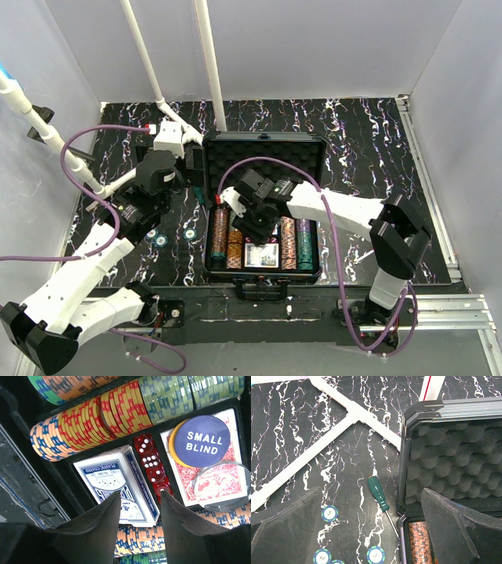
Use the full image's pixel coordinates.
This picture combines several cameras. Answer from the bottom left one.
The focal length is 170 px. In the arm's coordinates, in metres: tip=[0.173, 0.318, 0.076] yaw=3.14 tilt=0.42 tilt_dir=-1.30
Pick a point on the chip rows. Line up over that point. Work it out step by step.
Chip rows: at (94, 427)
Spot straight below the gripper: (143, 476)
Gap right in the picture ≈ -0.039 m
Gap up in the picture ≈ 0.055 m
Picture right, in the arm's axes = (cos(yaw), sin(yaw)) = (cos(3.14), sin(3.14)) = (-1.000, 0.002)
Picture up, in the arm's axes = (-sin(yaw), cos(yaw)) = (-0.002, -1.000)
Move = gap right × picture right + gap up × picture up = -0.039 × (-1.000, 0.002) + 0.055 × (-0.002, -1.000) = (0.039, -0.055) m
Goal = tip + move = (0.173, 0.318) + (0.039, -0.055) = (0.212, 0.263) m
Distance to move = √(0.039² + (-0.055)²) = 0.067 m
Already lined up (within 0.02 m)? 0.067 ≥ 0.02, so no
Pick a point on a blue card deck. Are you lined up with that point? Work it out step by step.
Blue card deck: at (116, 482)
Spot straight below the gripper: (143, 476)
Gap right in the picture ≈ -0.026 m
Gap up in the picture ≈ -0.003 m
Picture right, in the arm's axes = (cos(yaw), sin(yaw)) = (cos(3.14), sin(3.14)) = (-1.000, 0.002)
Picture up, in the arm's axes = (-sin(yaw), cos(yaw)) = (-0.002, -1.000)
Move = gap right × picture right + gap up × picture up = -0.026 × (-1.000, 0.002) + (-0.003) × (-0.002, -1.000) = (0.026, 0.003) m
Goal = tip + move = (0.173, 0.318) + (0.026, 0.003) = (0.199, 0.321) m
Distance to move = √(0.026² + 0.003²) = 0.026 m
Lined up (within 0.02 m)? 0.026 ≥ 0.02, so no
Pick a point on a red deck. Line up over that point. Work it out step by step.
Red deck: at (232, 427)
Spot straight below the gripper: (143, 476)
Gap right in the picture ≈ 0.078 m
Gap up in the picture ≈ 0.053 m
Picture right, in the arm's axes = (cos(yaw), sin(yaw)) = (cos(3.14), sin(3.14)) = (-1.000, 0.002)
Picture up, in the arm's axes = (-sin(yaw), cos(yaw)) = (-0.002, -1.000)
Move = gap right × picture right + gap up × picture up = 0.078 × (-1.000, 0.002) + 0.053 × (-0.002, -1.000) = (-0.078, -0.053) m
Goal = tip + move = (0.173, 0.318) + (-0.078, -0.053) = (0.095, 0.265) m
Distance to move = √((-0.078)² + (-0.053)²) = 0.094 m
Already lined up (within 0.02 m)? 0.094 ≥ 0.02, so no
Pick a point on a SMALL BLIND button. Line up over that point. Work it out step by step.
SMALL BLIND button: at (202, 440)
Spot straight below the gripper: (143, 476)
Gap right in the picture ≈ 0.052 m
Gap up in the picture ≈ 0.042 m
Picture right, in the arm's axes = (cos(yaw), sin(yaw)) = (cos(3.14), sin(3.14)) = (-1.000, 0.002)
Picture up, in the arm's axes = (-sin(yaw), cos(yaw)) = (-0.002, -1.000)
Move = gap right × picture right + gap up × picture up = 0.052 × (-1.000, 0.002) + 0.042 × (-0.002, -1.000) = (-0.052, -0.042) m
Goal = tip + move = (0.173, 0.318) + (-0.052, -0.042) = (0.121, 0.276) m
Distance to move = √((-0.052)² + (-0.042)²) = 0.067 m
Already lined up (within 0.02 m)? 0.067 ≥ 0.02, so no
